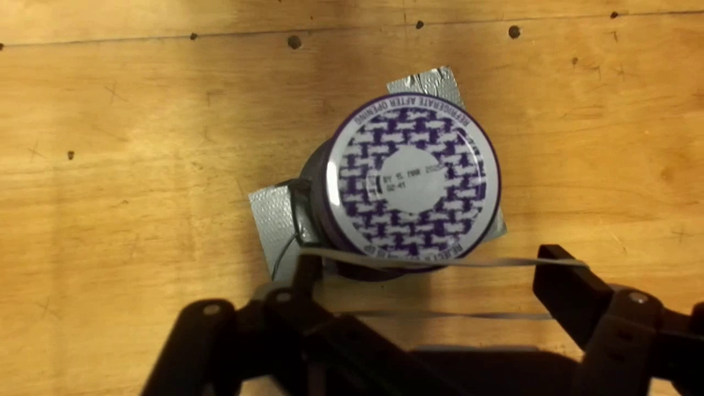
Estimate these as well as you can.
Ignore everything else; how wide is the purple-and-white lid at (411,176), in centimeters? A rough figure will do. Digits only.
6

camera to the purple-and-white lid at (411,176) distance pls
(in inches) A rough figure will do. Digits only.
6

